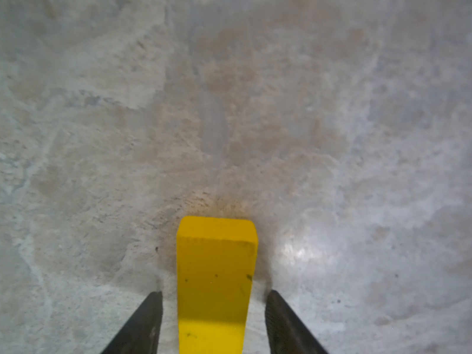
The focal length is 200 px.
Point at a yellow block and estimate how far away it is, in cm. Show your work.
Pixel: (217, 244)
Endpoints: (177, 285), (251, 285)
Span in pixels = 251 - 177 = 74 px
Actual span ≈ 2.7 cm
Depth = focal length * actual span / span in pixels = 200 * 2.7 / 74 = 7.3 cm
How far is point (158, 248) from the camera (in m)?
0.086
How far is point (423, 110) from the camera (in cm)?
6.4
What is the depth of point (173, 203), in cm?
7.9
